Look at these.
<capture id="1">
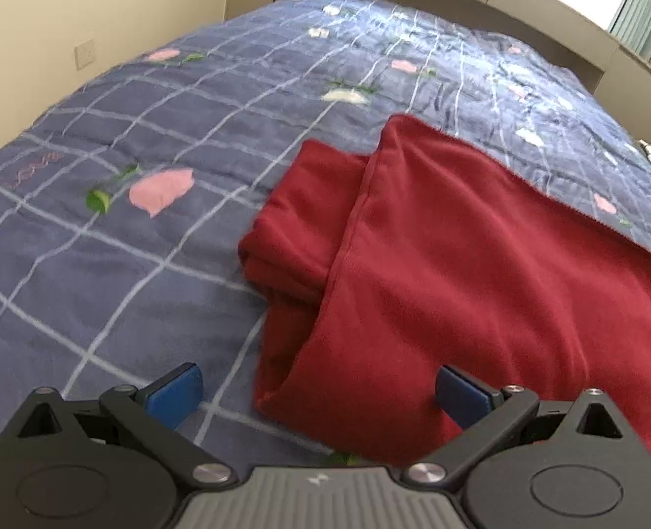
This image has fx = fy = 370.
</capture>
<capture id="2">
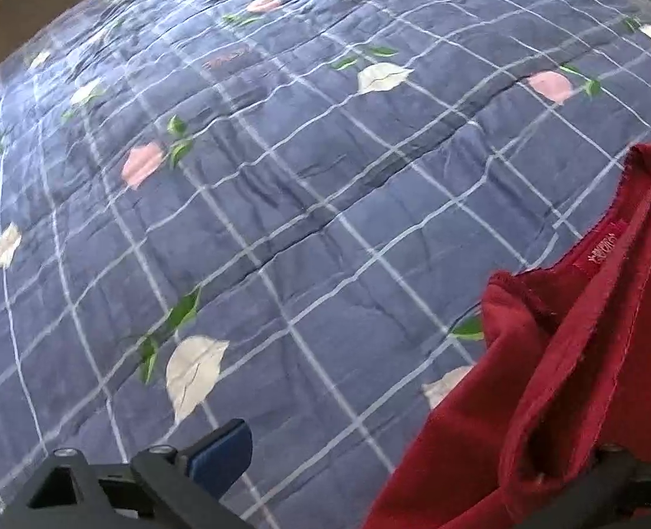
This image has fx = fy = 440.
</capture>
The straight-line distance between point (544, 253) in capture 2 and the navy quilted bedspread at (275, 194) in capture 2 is 19.0 cm.
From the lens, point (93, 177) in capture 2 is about 37.5 cm away.
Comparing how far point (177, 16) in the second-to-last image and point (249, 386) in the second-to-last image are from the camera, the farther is point (177, 16) in the second-to-last image.
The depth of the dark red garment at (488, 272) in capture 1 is 20.8 cm.
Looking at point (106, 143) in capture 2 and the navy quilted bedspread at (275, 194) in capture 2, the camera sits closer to the navy quilted bedspread at (275, 194) in capture 2.
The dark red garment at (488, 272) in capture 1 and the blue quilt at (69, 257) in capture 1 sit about 25.3 cm from each other.
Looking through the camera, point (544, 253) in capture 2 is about 25.3 cm away.
